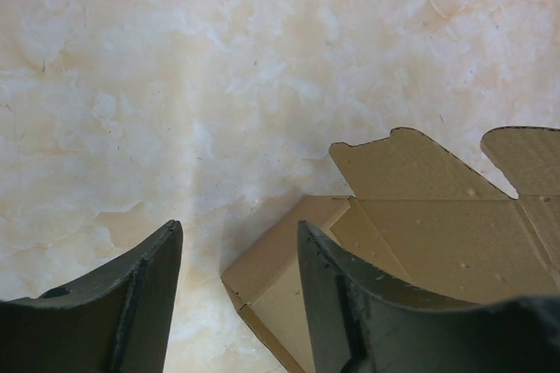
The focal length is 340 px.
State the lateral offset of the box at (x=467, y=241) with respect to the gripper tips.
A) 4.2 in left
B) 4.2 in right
B) 4.2 in right

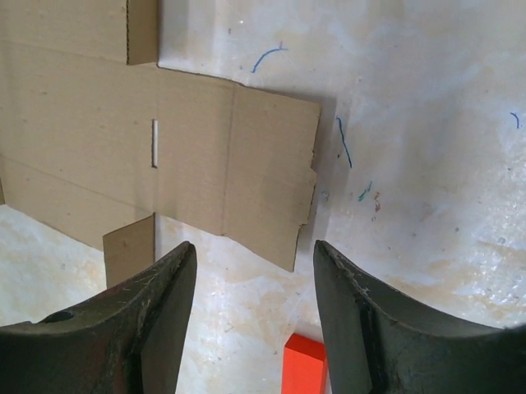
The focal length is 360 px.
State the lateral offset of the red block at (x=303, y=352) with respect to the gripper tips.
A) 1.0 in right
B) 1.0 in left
A) 1.0 in right

